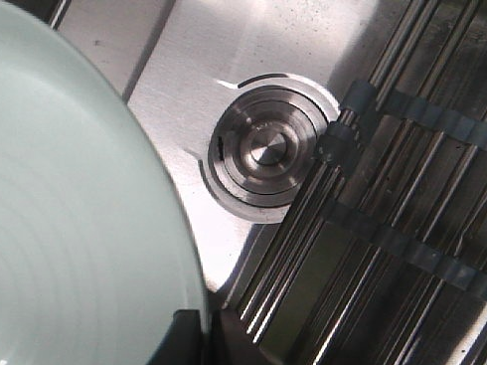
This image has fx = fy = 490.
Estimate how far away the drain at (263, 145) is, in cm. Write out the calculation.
Real span ≈ 13.1 cm
Edge pixels: (233, 213), (289, 87)
Apparent span = √((289 − 233)² + (213 − 87)²) = 138 px
Distance = focal length × real span / apparent span = 490 × 13.1 / 138 = 46.5 cm
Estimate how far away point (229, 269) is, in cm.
48.2
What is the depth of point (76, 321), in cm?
14.5
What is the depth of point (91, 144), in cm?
13.9
